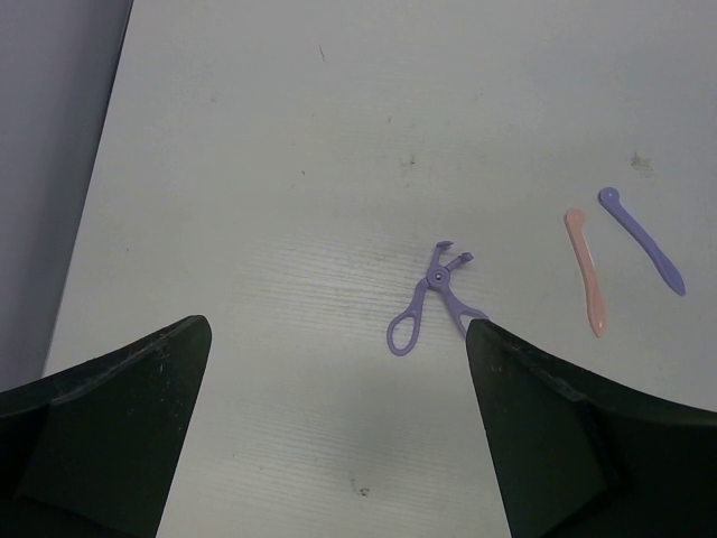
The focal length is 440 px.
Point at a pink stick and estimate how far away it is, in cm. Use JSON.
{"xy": [585, 271], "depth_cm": 35.6}
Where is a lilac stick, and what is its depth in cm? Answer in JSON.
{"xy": [641, 239], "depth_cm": 35.7}
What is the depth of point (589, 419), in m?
0.07
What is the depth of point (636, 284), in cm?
35.2
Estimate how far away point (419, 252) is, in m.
0.37
